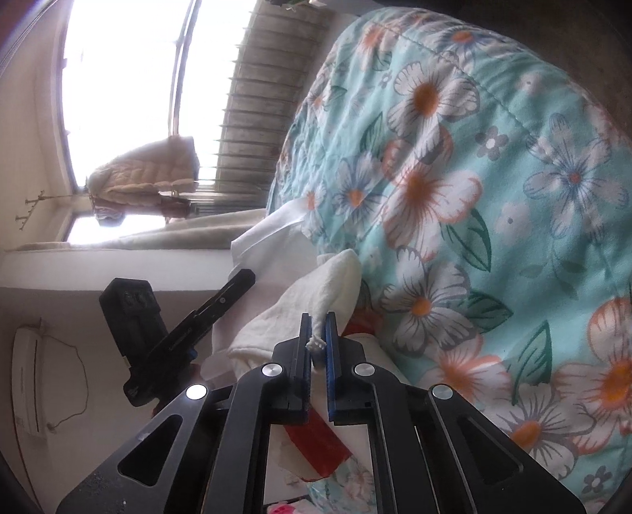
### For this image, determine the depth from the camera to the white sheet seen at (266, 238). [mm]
244

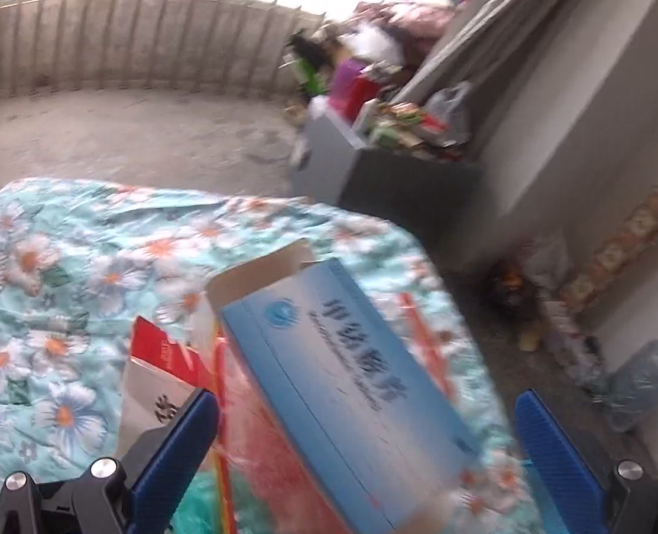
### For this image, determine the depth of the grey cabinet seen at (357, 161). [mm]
958

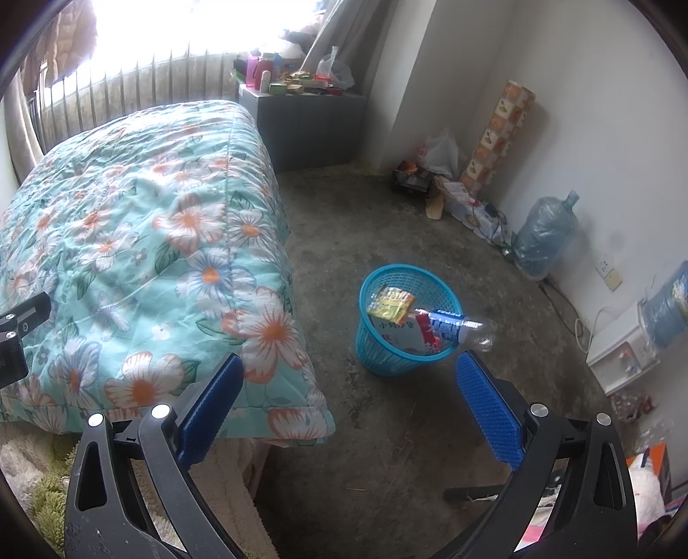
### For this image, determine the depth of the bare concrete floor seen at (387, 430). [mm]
591

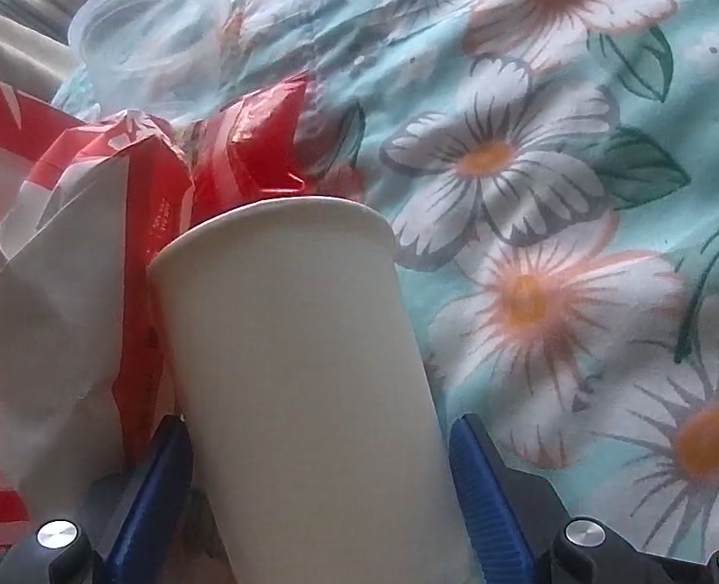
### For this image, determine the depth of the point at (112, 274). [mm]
106

